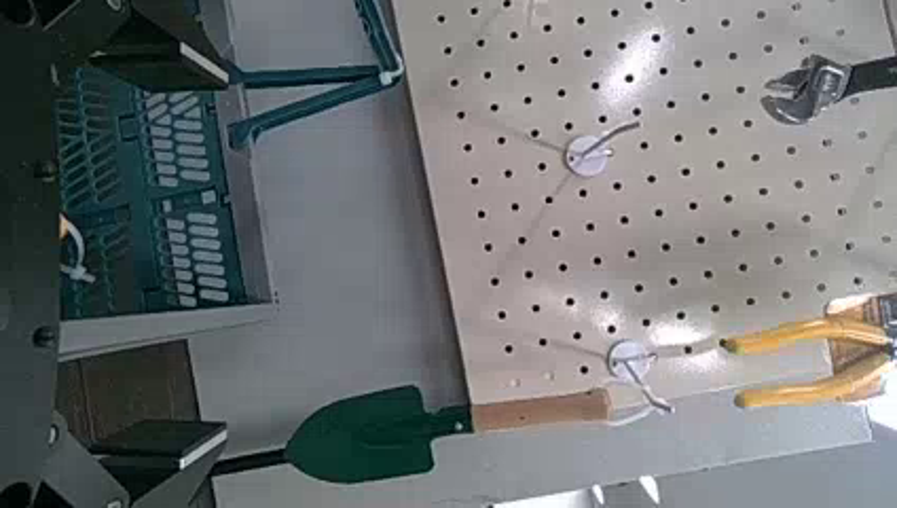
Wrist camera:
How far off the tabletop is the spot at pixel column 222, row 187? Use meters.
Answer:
Relative to the tabletop, the height of the spot at pixel column 222, row 187 is 0.124 metres.
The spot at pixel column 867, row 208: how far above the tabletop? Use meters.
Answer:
Measured up from the tabletop, the spot at pixel column 867, row 208 is at 0.028 metres.
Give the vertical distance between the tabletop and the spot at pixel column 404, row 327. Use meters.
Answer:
Relative to the tabletop, the height of the spot at pixel column 404, row 327 is 0.000 metres.
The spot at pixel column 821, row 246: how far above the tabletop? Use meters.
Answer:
Relative to the tabletop, the height of the spot at pixel column 821, row 246 is 0.028 metres.
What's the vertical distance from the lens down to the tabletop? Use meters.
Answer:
The camera is 0.419 metres above the tabletop.
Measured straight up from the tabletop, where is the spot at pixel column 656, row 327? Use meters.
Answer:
Relative to the tabletop, the height of the spot at pixel column 656, row 327 is 0.029 metres.
